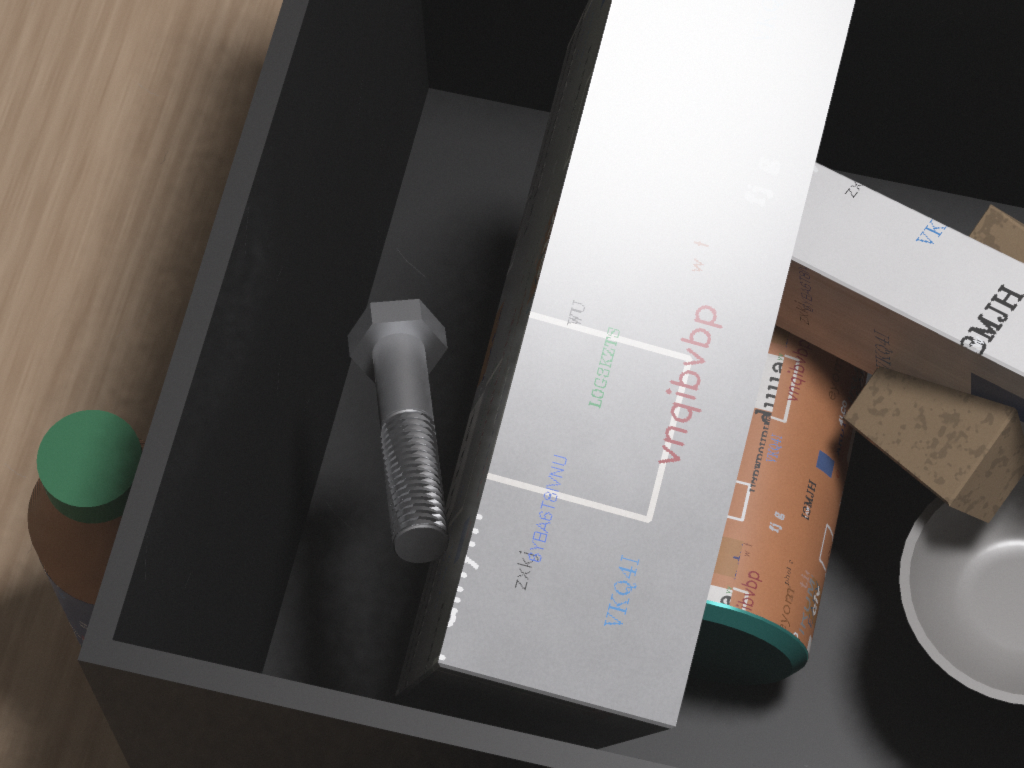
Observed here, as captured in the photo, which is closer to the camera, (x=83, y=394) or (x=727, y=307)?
(x=727, y=307)

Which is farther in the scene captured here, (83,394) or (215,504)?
(83,394)

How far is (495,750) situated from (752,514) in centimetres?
20.7

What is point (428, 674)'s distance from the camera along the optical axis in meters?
0.748

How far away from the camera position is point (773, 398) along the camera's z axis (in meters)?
0.916

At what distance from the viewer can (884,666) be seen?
94.9cm

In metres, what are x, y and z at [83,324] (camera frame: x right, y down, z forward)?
(-0.147, -0.020, 1.006)

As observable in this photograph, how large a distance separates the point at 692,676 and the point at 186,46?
297 millimetres

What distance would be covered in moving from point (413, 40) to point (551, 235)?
0.266 meters

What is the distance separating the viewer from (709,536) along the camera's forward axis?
0.726m

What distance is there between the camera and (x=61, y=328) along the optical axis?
1.006 m

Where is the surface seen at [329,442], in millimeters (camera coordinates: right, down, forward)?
(-61, 20, 984)

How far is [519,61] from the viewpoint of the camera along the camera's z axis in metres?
1.005

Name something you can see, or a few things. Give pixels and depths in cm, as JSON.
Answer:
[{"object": "bolt", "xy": [406, 419], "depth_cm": 82.8}]

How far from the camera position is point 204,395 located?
775mm

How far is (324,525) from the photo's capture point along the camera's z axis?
972 mm

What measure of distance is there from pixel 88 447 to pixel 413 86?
0.225 metres

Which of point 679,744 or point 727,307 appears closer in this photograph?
point 727,307
